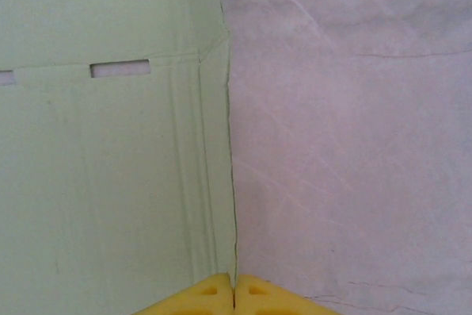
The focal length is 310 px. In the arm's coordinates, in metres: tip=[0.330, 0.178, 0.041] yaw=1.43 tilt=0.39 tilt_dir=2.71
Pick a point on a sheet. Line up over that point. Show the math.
Sheet: at (82, 181)
Where the gripper would land: (225, 259)
Offset right in the image ≈ -0.051 m
Offset up in the image ≈ 0.031 m
Image right, in the arm's axes = (cos(yaw), sin(yaw)) = (cos(1.43), sin(1.43)) = (0.140, 0.990)
Image up, in the arm's axes = (-sin(yaw), cos(yaw)) = (-0.990, 0.140)
Move = offset right * image right + offset up * image up = -0.051 * (0.140, 0.990) + 0.031 * (-0.990, 0.140) = (-0.038, -0.046) m
Target = tip + move = (0.330, 0.178) + (-0.038, -0.046) = (0.292, 0.132) m
Length of the move = sqrt((-0.038)^2 + (-0.046)^2) = 0.060 m
Already lined up (within 0.02 m)? 0.060 >= 0.02, so no
